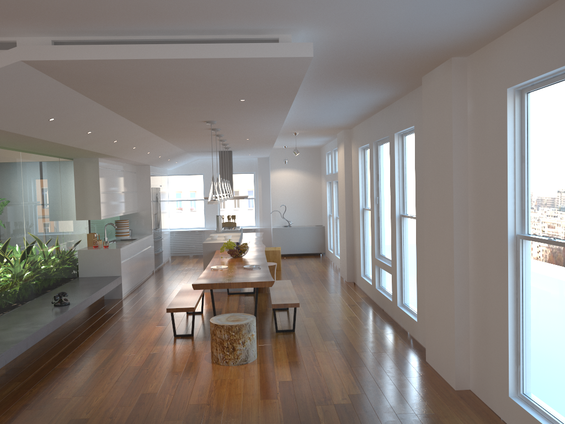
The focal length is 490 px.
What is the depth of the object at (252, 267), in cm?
623.8
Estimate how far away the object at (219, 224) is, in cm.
1007.2
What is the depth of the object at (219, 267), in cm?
626.2
